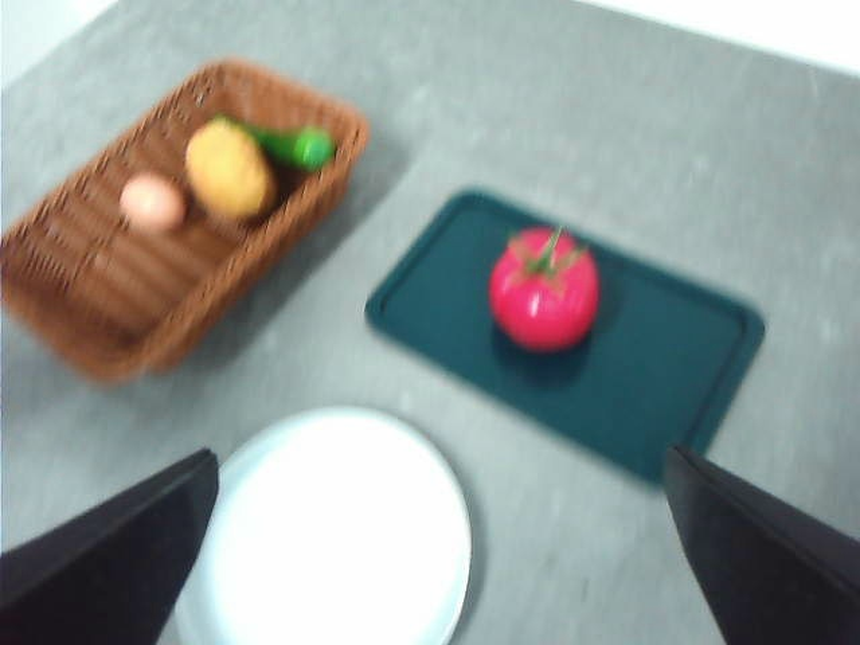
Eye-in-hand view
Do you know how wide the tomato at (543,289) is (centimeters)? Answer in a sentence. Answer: The tomato at (543,289) is approximately 7.4 centimeters in width.
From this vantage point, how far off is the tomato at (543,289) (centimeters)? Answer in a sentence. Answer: The estimated depth of the tomato at (543,289) from the camera is 39.9 centimeters.
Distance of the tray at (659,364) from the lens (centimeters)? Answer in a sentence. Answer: Looking through the camera, the tray at (659,364) is about 43.4 centimeters away.
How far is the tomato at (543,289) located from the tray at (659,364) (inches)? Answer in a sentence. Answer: The real-world distance between the tomato at (543,289) and the tray at (659,364) is approximately 4.3 inches.
